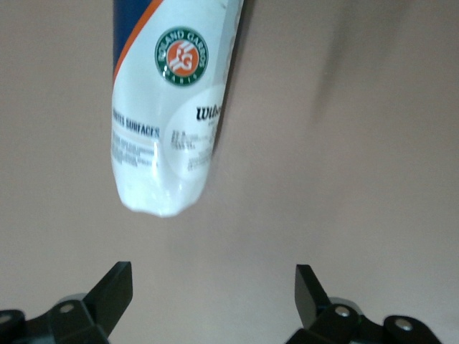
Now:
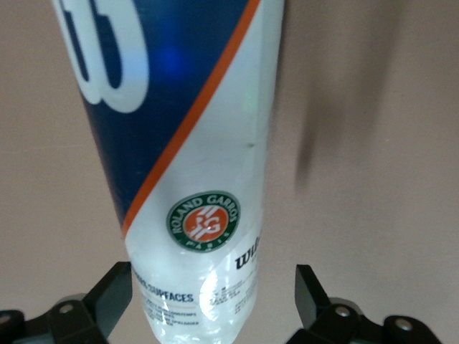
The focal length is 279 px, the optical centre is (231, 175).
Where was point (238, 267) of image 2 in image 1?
[197, 118]
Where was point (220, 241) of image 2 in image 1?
[189, 81]
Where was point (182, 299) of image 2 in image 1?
[150, 134]
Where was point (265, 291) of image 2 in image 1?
[213, 205]
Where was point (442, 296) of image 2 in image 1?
[355, 233]
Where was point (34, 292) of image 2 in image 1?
[4, 172]
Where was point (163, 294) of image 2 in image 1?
[136, 128]
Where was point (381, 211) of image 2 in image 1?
[316, 138]
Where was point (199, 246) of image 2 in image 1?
[173, 78]
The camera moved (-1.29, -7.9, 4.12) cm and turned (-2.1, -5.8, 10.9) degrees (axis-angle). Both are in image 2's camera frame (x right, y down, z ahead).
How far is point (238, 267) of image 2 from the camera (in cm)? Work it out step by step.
Same point in image 1: (197, 118)
Lens distortion: small
Corrected for the turn = (197, 118) rotated by (2.1, 5.8, -10.9) degrees = (214, 113)
Parallax in y = 113 − 267 = -154 px
Pixels from centre = 113 − 175 = -62 px
Depth = (focal length × move down − pixels from centre × move ahead) / parallax = (279 × (-7.9) − (-62) × 4.12) / (-154) = (-2204.1 − (-255.44)) / (-154) = -1948.66 / (-154) = 12.7 cm
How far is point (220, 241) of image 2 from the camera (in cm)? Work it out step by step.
Same point in image 1: (189, 81)
Lens distortion: small
Corrected for the turn = (189, 81) rotated by (2.1, 5.8, -10.9) degrees = (199, 78)
Parallax in y = 78 − 241 = -163 px
Pixels from centre = 78 − 175 = -97 px
Depth = (focal length × move down − pixels from centre × move ahead) / parallax = (279 × (-7.9) − (-97) × 4.12) / (-163) = (-2204.1 − (-399.64)) / (-163) = -1804.46 / (-163) = 11.1 cm
